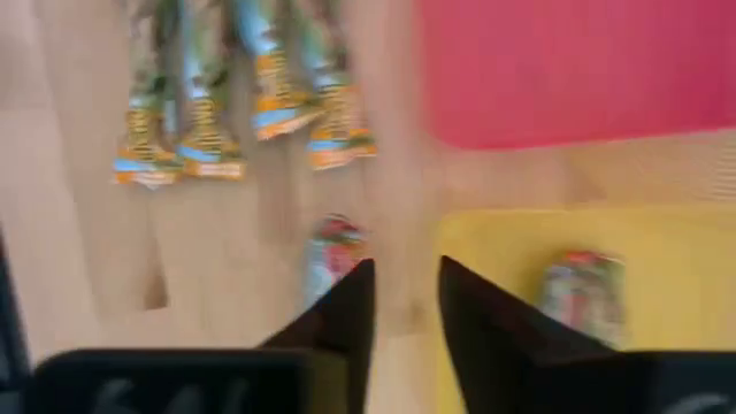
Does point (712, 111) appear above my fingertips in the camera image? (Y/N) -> Y.
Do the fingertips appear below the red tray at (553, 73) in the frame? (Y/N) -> Y.
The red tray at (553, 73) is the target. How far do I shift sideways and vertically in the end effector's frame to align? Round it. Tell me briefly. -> Move 12 cm to the right and 5 cm up.
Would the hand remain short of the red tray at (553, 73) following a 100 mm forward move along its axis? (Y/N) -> Y
